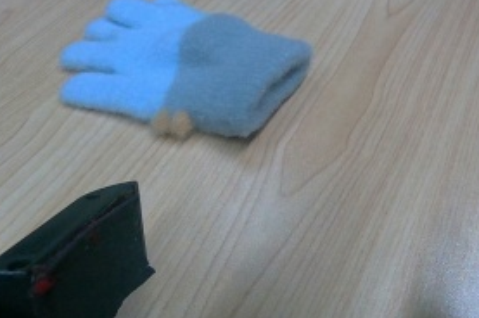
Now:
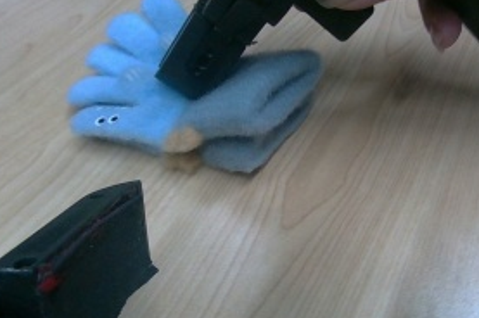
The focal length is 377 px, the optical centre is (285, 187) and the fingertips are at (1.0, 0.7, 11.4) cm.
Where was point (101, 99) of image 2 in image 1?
[89, 77]
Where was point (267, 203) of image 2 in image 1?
[264, 169]
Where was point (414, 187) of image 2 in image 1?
[419, 151]
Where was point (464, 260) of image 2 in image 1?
[473, 224]
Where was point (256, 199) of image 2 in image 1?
[253, 165]
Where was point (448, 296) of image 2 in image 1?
[458, 262]
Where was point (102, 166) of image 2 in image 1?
[90, 135]
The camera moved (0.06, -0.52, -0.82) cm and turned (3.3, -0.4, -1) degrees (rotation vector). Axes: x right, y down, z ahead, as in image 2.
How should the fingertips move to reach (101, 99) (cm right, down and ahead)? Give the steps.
In image 1: (89, 77)
Lens distortion: small
With the camera's turn undone = (89, 77) rotated by (-3.3, 0.4, 1) degrees = (97, 97)
Parallax in x = 97 - 101 = -4 px, too small to triangulate
Depth ≈ 18.8 cm
Right of the camera = (x - centre x) × depth / focal length = (101 - 285) × 18.8 / 377 = -9.2 cm
Down from the camera = (y - centre y) × depth / focal length = (99 - 187) × 18.8 / 377 = -4.4 cm
From the fingertips = (right, down, depth) - fingertips = (-9.2, -4.4, 18.8) - (1.0, 0.7, 11.4) = (-10.2, -5.1, 7.4) cm
If I closed now, would that point be between the fingertips? no
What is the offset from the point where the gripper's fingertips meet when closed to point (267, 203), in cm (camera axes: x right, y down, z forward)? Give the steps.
In image 1: (264, 169)
Lens distortion: small
With the camera's turn undone = (264, 169) rotated by (-3.3, 0.4, 1) degrees = (267, 190)
Parallax in y = 190 - 203 = -13 px
Pixels from centre = 190 - 187 = 3 px
Depth = (focal length × move down - pixels from centre × move ahead) / parallax = (377 × (-0.52) - 3 × (-0.82)) / (-13) = (-196.04 - (-2.46)) / (-13) = -193.58 / (-13) = 14.9 cm
Right of the camera = (x - centre x) × depth / focal length = (267 - 285) × 14.9 / 377 = -0.7 cm
Down from the camera = (y - centre y) × depth / focal length = (203 - 187) × 14.9 / 377 = 0.6 cm
From the fingertips = (right, down, depth) - fingertips = (-0.7, 0.6, 14.9) - (1.0, 0.7, 11.4) = (-1.7, -0.1, 3.5) cm
If I closed now, would that point be between the fingertips? no
